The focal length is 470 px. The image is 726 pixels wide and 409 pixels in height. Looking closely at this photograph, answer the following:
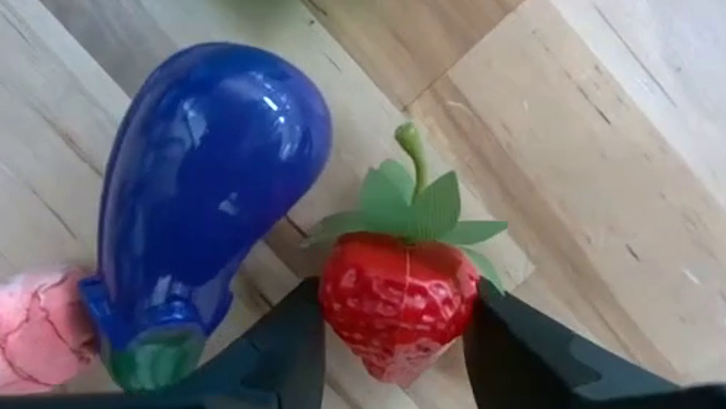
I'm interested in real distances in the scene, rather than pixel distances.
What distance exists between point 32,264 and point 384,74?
0.09m

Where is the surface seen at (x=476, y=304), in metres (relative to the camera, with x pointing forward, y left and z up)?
(0.092, -0.022, -0.020)

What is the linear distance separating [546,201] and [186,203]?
8.1 centimetres

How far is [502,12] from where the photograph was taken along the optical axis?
11.1 centimetres

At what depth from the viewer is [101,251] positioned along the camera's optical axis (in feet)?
0.29

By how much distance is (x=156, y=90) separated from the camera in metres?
0.08

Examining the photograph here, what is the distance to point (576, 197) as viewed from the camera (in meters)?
0.11

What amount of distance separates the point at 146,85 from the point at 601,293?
0.11 meters

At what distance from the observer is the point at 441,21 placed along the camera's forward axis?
111 millimetres

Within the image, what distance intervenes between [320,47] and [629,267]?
0.09m

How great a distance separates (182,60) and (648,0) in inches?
4.16

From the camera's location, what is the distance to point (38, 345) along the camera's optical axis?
3.48 inches

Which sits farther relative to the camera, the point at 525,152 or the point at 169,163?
the point at 525,152

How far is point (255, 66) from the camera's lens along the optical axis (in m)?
0.08

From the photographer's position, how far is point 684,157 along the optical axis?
114 millimetres

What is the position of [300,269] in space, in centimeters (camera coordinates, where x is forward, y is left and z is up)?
(11.0, 1.5, -1.5)

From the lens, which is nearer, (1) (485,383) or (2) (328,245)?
(1) (485,383)

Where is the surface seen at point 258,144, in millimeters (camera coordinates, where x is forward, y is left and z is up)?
(82, 18, 10)

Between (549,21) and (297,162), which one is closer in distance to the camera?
(297,162)

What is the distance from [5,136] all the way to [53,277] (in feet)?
0.12

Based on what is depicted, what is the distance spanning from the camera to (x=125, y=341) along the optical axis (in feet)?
0.28
